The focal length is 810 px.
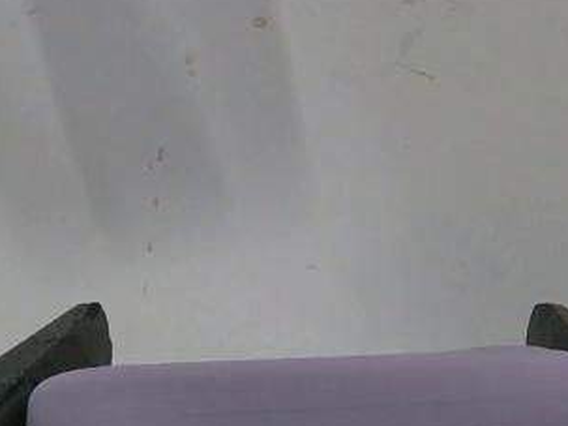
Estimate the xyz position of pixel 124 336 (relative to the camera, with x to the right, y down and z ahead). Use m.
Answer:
(-0.055, 0.043, 0.284)

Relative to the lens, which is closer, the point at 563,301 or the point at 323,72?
the point at 323,72

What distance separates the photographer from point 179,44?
27.8 cm

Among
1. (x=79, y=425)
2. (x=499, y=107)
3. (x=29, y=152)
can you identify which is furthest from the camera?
(x=499, y=107)

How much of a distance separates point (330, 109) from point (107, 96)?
0.076 m

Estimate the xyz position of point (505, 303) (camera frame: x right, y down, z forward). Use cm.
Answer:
(8.5, 3.4, 30.3)

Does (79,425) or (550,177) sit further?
(550,177)

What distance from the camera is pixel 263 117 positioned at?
0.284 metres

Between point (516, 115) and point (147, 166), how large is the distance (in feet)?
0.446

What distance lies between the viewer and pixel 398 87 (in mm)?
290

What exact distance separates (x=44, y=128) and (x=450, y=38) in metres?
0.145

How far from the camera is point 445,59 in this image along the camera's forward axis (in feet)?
0.956

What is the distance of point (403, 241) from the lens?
0.968ft

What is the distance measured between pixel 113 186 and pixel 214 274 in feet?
0.151

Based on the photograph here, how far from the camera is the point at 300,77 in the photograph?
284 mm

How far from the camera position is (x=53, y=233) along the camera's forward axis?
27.7 centimetres

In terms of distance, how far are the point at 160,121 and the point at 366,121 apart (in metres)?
0.072

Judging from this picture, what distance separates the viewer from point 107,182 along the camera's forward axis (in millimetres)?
278

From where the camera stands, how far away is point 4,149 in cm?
27.3

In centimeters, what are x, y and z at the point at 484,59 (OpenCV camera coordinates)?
(7.4, -5.7, 29.3)

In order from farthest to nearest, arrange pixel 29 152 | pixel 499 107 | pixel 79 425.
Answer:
pixel 499 107 > pixel 29 152 > pixel 79 425

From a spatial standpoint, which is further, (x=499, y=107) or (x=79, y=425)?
(x=499, y=107)
